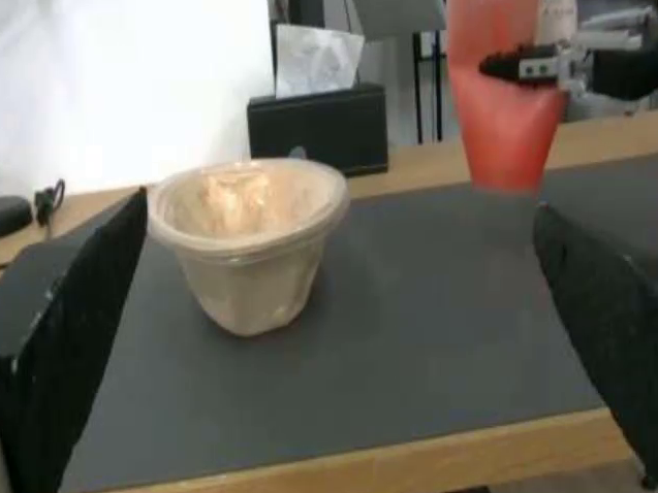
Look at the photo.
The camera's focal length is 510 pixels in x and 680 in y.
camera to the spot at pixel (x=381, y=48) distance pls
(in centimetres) 299 cm
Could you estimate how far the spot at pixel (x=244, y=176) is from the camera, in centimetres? 47 cm
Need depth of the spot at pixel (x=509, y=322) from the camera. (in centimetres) 35 cm
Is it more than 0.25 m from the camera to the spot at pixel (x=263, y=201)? Yes
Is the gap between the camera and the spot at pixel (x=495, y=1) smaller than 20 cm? No
